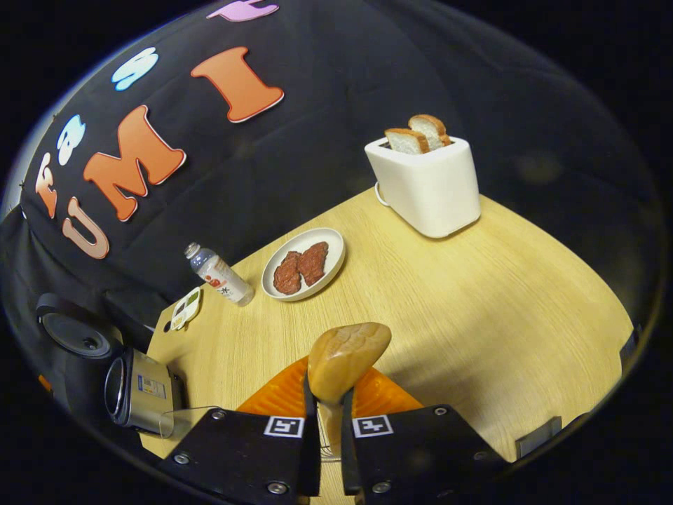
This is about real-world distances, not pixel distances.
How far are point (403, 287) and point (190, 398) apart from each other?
1.665ft

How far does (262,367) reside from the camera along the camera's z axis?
31.5 cm

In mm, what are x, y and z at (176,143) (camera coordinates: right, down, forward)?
(-433, -346, 430)

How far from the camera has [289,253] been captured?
517 millimetres

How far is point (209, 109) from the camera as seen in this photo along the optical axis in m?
0.399

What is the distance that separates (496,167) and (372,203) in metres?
0.436

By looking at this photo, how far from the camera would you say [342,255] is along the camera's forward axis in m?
0.410

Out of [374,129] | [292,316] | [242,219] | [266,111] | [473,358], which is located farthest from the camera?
[242,219]

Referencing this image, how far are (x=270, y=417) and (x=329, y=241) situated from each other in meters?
0.443

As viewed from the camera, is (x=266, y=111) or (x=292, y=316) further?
(x=266, y=111)

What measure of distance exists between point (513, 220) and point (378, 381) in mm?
364

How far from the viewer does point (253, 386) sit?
287mm

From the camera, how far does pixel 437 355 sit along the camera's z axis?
215 mm

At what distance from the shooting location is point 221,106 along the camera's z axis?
406mm

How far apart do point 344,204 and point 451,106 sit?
0.515 metres

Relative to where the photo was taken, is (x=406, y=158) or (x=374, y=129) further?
(x=374, y=129)

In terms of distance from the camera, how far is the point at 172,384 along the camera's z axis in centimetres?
29.9

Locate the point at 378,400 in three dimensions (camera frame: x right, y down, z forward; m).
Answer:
(0.020, 0.077, 0.081)

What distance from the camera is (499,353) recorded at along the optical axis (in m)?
0.173

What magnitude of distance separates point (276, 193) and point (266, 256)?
20.3 centimetres

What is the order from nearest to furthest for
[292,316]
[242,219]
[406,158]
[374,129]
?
[406,158], [292,316], [374,129], [242,219]

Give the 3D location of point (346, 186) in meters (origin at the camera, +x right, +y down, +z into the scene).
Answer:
(0.031, -0.218, 0.628)

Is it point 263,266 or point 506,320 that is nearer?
point 506,320
